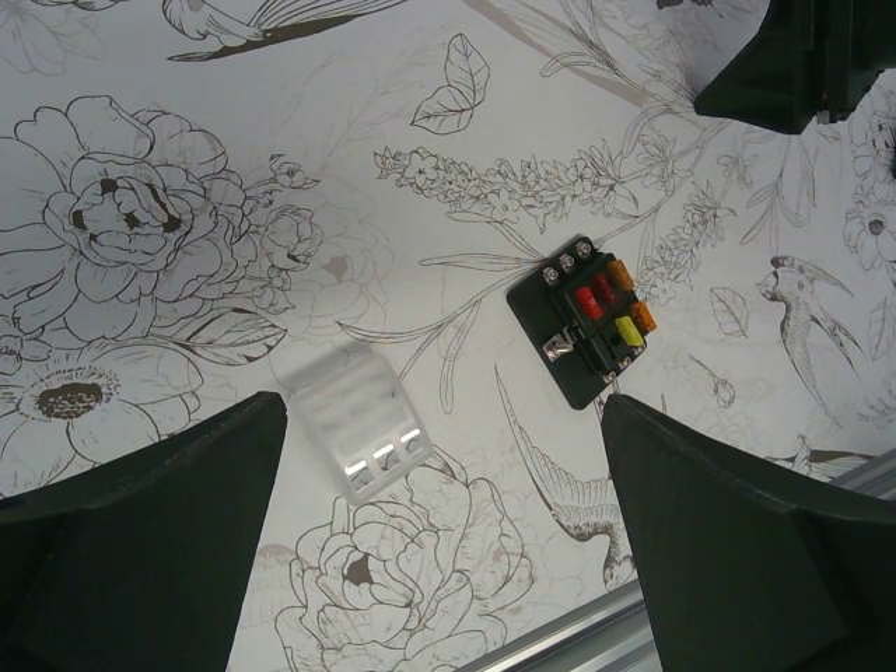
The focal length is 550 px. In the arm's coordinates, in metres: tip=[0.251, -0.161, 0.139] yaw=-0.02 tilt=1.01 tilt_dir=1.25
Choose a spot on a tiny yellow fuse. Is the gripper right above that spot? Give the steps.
Tiny yellow fuse: pixel (626, 328)
Going straight down, the gripper lands at: (332, 391)
Gap right in the picture ≈ 0.169 m
Gap up in the picture ≈ 0.033 m
Picture right, in the arm's axes = (cos(yaw), sin(yaw)) = (cos(-0.02), sin(-0.02)) = (1.000, -0.020)
Picture up, in the arm's axes = (-sin(yaw), cos(yaw)) = (0.020, 1.000)
Move = gap right × picture right + gap up × picture up = 0.169 × (1.000, -0.020) + 0.033 × (0.020, 1.000) = (0.170, 0.030) m
Target = tip + move = (0.251, -0.161) + (0.170, 0.030) = (0.421, -0.131) m
Length of the move = √(0.170² + 0.030²) = 0.173 m
Lined up (within 0.02 m)? 0.173 ≥ 0.02, so no
